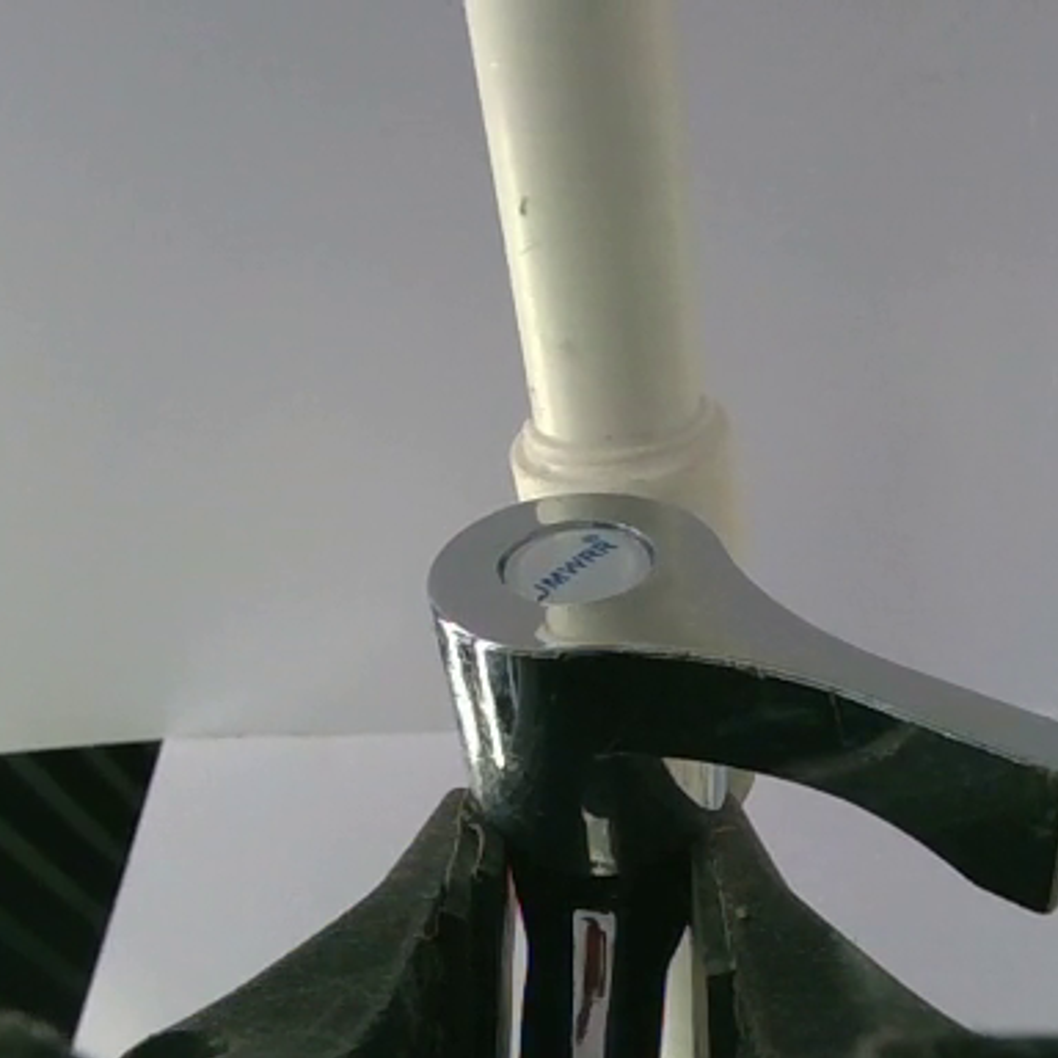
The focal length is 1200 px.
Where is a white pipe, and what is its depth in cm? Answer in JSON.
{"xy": [574, 56], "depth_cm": 13.7}
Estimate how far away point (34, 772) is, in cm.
252.9
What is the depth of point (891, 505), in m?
0.721
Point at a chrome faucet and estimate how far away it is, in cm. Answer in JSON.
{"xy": [640, 676], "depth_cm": 10.6}
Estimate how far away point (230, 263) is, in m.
0.590
